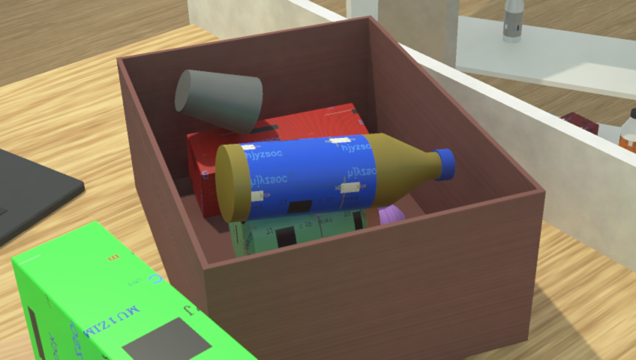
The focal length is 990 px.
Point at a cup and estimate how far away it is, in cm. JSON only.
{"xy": [220, 99], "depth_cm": 105.7}
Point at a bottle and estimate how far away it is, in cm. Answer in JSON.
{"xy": [322, 175], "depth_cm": 87.0}
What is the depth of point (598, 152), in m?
1.003
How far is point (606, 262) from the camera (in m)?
1.037
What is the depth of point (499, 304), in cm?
89.7
